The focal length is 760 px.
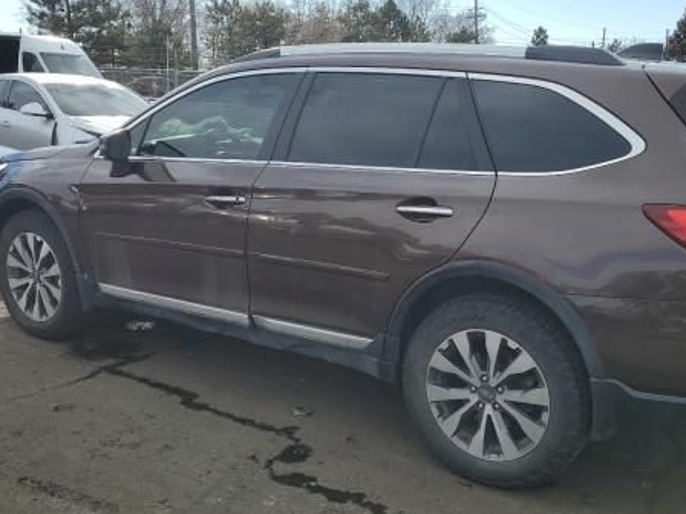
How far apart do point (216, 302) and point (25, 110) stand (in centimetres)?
720

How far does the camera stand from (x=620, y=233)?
2.79 m

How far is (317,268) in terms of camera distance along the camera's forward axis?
11.9ft

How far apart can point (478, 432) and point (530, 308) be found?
0.59m

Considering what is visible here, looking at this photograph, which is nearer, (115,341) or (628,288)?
(628,288)

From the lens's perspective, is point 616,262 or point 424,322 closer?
point 616,262

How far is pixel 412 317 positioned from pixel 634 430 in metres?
1.07

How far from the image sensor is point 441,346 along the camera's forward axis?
10.8ft

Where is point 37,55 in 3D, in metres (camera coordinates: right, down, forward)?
(-6.55, -4.32, 17.23)

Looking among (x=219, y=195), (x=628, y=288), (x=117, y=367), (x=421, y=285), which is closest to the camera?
(x=628, y=288)

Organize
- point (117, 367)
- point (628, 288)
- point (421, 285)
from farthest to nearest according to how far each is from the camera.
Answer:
point (117, 367), point (421, 285), point (628, 288)

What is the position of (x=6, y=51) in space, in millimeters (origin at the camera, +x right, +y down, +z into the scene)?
(-7665, -4699, 18365)

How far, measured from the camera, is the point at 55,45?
17.7 meters

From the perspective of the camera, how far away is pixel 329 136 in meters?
3.74

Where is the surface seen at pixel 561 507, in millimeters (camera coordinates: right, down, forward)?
(913, 1049, 3099)

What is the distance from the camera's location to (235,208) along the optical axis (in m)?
3.92

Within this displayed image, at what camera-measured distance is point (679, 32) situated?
58.2 m

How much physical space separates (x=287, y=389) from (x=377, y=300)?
46.5 inches

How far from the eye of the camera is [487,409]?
3181 millimetres

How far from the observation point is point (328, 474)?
3.39 m

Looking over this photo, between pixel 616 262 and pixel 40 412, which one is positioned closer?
pixel 616 262

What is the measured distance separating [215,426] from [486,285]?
161 centimetres

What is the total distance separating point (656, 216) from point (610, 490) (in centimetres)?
128
